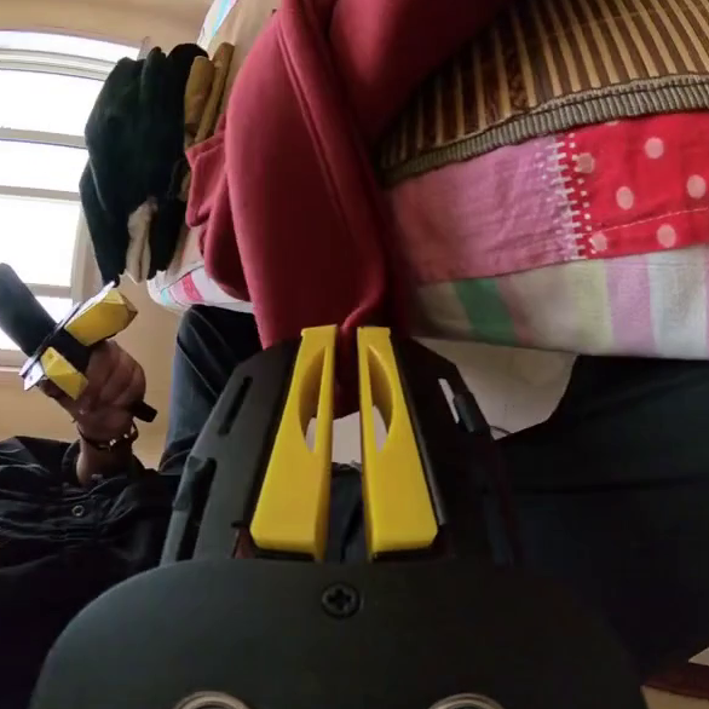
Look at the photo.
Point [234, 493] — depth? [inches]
Around 2.7 in.
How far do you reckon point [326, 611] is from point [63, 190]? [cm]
Around 204.7 cm.
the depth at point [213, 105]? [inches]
Around 20.9 in.
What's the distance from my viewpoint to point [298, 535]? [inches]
Around 2.4 in.
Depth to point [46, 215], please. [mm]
Around 1201 mm.
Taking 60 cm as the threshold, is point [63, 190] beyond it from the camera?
Yep.
